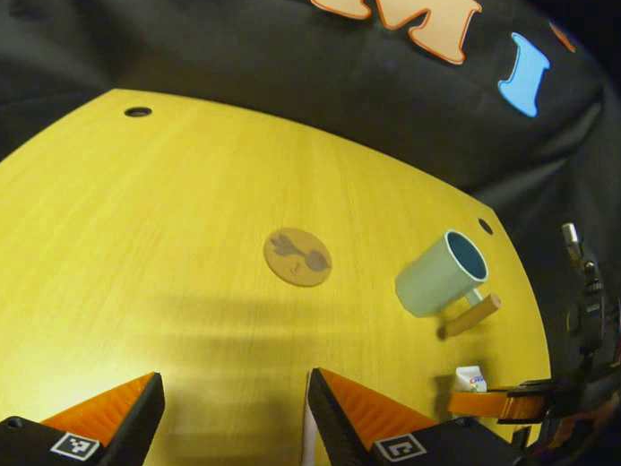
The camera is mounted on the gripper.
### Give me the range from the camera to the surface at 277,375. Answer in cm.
21.6 centimetres

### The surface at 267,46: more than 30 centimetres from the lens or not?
yep

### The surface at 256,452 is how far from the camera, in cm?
16.0 centimetres

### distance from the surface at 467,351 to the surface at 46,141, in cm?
72.0 centimetres

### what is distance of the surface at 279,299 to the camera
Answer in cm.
27.3 centimetres

